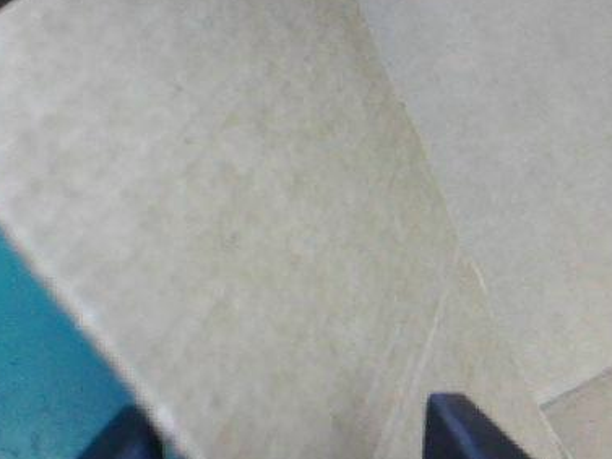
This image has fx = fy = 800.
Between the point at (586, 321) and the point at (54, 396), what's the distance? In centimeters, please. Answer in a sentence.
The vector from the point at (586, 321) to the point at (54, 396) has a length of 17.4 cm.
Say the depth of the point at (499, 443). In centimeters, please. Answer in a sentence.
The point at (499, 443) is at a depth of 9.9 cm.
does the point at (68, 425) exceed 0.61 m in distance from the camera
no
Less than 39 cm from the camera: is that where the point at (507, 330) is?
yes
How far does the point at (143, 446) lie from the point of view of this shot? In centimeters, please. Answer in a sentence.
Measured from the camera, the point at (143, 446) is 10.2 cm away.
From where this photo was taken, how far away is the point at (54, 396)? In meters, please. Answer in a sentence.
The point at (54, 396) lies at roughly 0.262 m from the camera.
